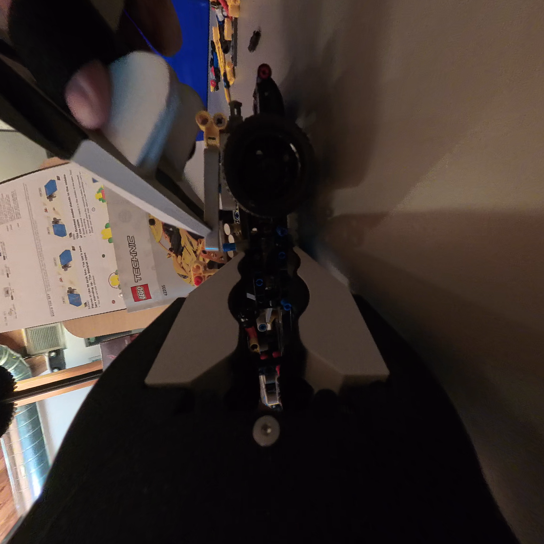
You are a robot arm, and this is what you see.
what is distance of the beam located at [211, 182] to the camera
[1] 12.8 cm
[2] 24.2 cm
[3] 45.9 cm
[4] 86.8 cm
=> 1
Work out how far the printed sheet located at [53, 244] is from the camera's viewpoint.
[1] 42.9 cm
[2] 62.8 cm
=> 1
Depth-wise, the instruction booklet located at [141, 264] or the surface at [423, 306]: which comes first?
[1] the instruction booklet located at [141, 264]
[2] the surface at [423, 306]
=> 2
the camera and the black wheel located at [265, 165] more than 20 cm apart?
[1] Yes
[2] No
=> 2
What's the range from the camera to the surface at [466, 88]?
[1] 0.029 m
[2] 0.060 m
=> 2
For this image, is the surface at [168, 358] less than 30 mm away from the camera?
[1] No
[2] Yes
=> 1
